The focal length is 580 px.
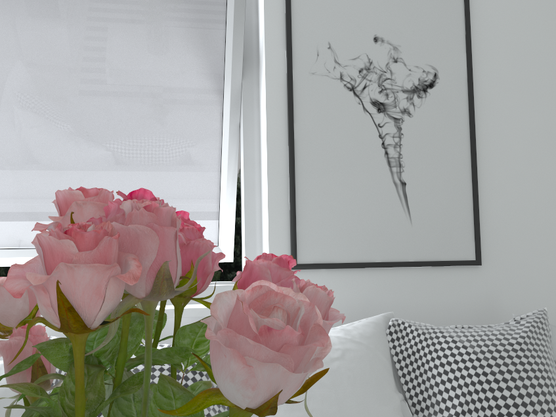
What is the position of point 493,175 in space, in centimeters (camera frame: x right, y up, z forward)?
(82, 13, 221)

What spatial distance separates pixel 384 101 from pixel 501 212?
2.01 feet

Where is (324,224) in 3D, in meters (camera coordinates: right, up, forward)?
(0.17, -0.06, 2.06)

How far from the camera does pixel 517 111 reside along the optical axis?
7.41 feet

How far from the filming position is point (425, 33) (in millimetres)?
2209

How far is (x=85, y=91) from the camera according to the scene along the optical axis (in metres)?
2.16

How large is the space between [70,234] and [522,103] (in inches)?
89.1

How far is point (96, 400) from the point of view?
0.36 m

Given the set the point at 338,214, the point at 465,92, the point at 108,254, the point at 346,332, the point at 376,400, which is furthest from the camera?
the point at 465,92

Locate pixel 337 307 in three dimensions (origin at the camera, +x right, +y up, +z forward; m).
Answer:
(0.21, -0.35, 2.05)

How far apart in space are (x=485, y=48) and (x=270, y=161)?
96 centimetres

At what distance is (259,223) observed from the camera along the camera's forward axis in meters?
2.16

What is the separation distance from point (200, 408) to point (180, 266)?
0.11 meters

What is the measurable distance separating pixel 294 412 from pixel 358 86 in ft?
3.96

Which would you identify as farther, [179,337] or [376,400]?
[376,400]

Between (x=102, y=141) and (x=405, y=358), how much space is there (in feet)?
4.52

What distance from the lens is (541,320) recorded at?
1.74 m

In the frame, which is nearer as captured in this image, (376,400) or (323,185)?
(376,400)

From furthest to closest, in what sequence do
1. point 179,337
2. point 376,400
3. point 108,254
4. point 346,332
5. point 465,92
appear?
point 465,92, point 346,332, point 376,400, point 179,337, point 108,254

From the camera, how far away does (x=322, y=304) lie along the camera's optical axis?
0.40 meters

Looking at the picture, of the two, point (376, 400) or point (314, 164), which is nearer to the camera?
point (376, 400)

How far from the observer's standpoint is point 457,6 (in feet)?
7.37

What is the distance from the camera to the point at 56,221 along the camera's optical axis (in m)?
0.43
